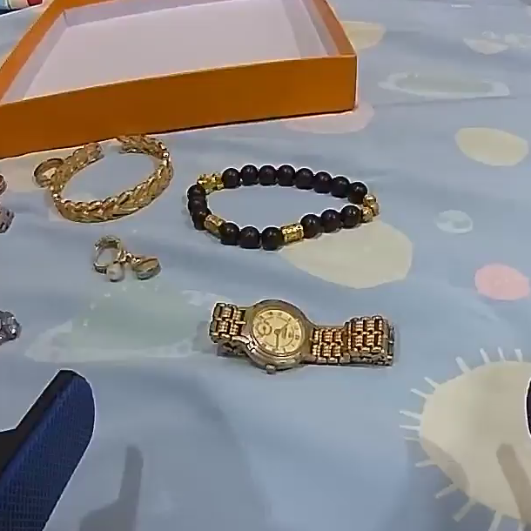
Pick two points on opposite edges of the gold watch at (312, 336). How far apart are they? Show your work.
True size ≈ 5.6 cm
Edges: (210, 336), (393, 336)
Size in pixels = 393 - 210 = 183 px
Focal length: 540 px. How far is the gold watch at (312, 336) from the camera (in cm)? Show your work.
Depth = focal length × true size / size in pixels = 540 × 5.6 / 183 = 16.5 cm
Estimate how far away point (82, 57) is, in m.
0.349
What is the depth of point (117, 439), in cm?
14.2
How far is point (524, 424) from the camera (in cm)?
14.2
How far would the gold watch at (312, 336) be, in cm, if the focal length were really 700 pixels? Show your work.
Depth = focal length × true size / size in pixels = 700 × 5.6 / 183 = 21.4 cm
